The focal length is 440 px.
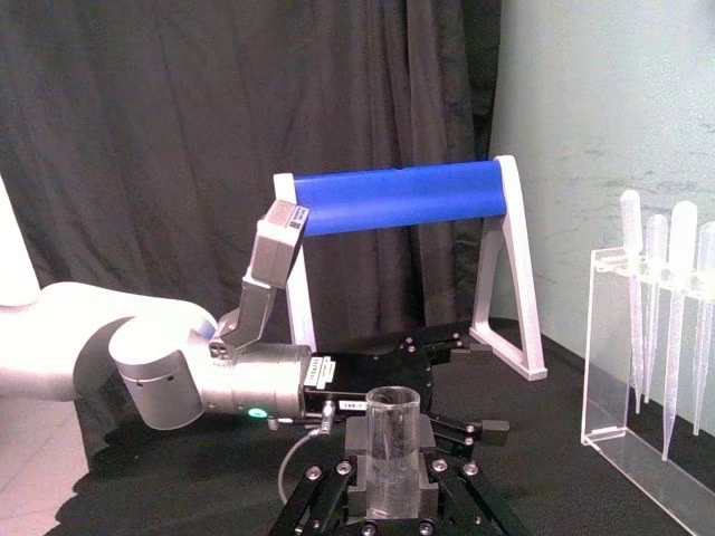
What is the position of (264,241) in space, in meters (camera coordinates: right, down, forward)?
(-0.056, -0.019, 0.254)

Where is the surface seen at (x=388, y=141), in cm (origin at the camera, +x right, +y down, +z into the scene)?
(5.9, -30.2, 99.1)

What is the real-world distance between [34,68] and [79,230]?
0.420 meters

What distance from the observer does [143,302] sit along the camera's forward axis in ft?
1.272

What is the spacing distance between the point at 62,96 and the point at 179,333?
1136 mm

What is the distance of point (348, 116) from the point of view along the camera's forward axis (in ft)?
3.511

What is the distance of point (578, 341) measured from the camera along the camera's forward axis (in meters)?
1.040

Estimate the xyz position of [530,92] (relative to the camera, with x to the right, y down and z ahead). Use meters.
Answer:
(0.419, -0.457, 1.089)

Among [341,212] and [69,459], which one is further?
[69,459]

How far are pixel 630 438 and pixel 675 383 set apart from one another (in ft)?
0.327

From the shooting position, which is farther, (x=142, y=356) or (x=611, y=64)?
(x=611, y=64)

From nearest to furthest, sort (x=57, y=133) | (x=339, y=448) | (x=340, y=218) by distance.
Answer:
(x=339, y=448) < (x=340, y=218) < (x=57, y=133)

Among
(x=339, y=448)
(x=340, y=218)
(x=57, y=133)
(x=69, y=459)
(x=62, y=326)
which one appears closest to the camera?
(x=62, y=326)

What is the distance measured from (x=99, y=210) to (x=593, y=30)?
4.099 feet

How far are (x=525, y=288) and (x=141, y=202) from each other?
1.035 m

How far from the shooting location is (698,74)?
0.660m

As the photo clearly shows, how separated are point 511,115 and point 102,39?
1.075 meters

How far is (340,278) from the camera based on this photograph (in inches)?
42.72

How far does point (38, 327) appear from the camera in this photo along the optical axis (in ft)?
1.160

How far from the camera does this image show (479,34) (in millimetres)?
1025

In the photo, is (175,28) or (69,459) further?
(69,459)

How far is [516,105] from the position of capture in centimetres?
116.1

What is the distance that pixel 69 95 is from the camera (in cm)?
112.7
